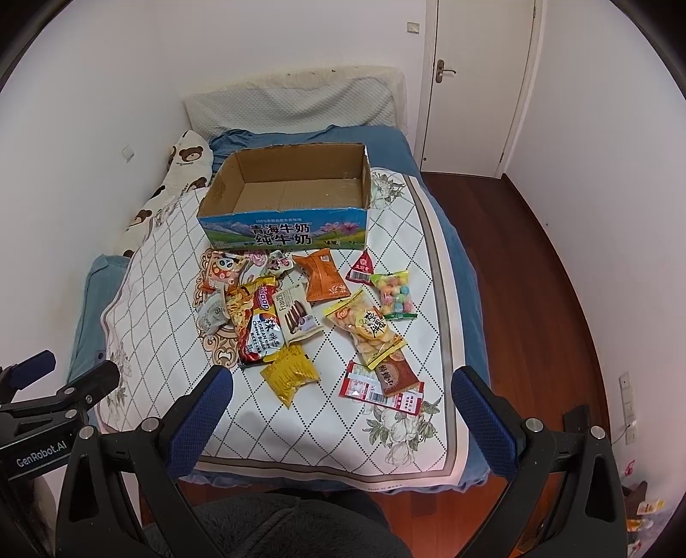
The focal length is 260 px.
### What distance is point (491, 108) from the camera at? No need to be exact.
1.5 meters

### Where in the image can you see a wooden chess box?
wooden chess box not found

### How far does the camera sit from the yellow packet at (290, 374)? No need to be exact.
0.4 meters

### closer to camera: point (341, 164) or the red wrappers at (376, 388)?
the red wrappers at (376, 388)

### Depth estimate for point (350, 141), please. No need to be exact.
1.5 meters

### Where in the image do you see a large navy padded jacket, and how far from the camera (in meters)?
not in the image

